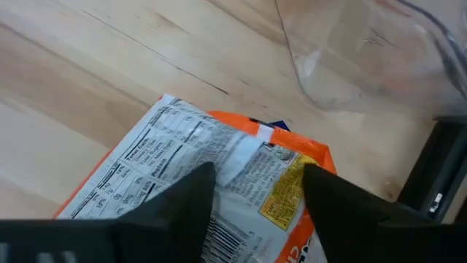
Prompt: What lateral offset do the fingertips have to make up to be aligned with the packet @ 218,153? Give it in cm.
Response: left by 1.8

